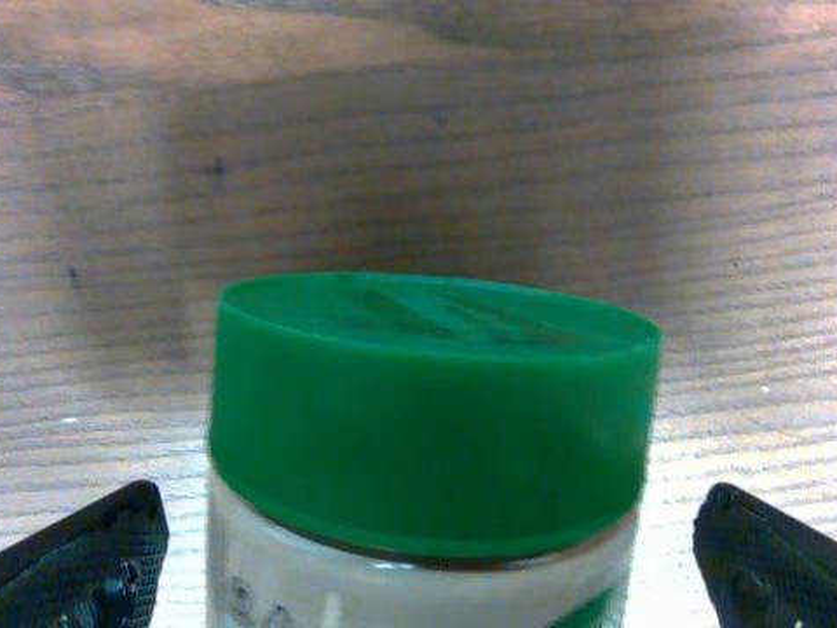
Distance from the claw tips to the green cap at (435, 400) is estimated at 0.04m.
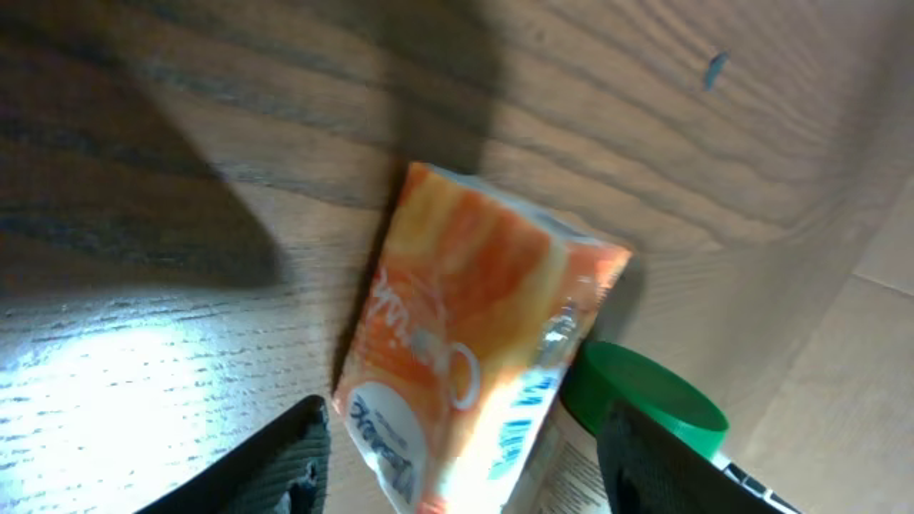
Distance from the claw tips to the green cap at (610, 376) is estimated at 0.11m.
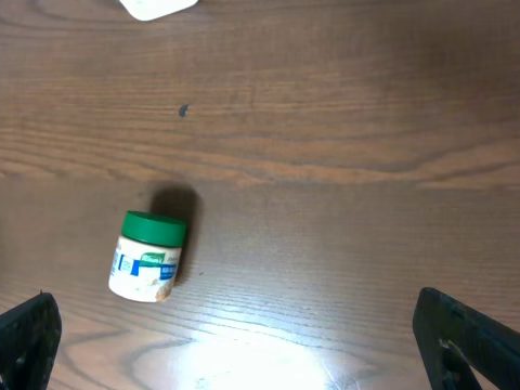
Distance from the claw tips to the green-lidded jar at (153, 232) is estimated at 0.27m.
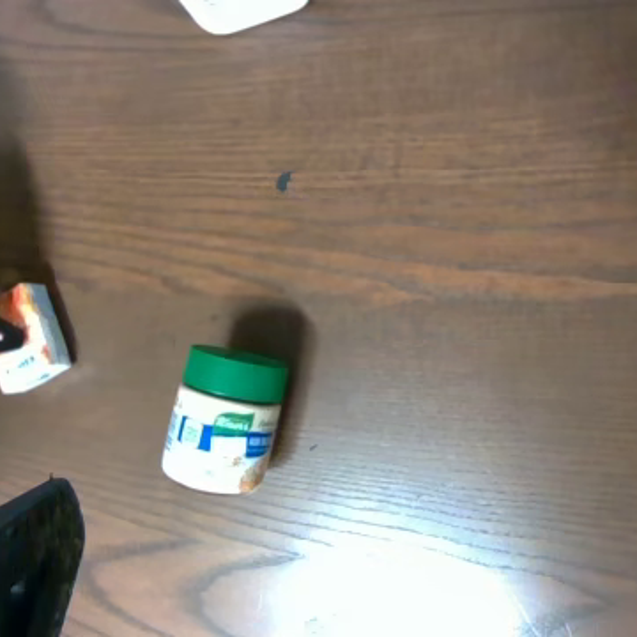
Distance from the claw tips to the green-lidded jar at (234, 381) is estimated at 0.27m.
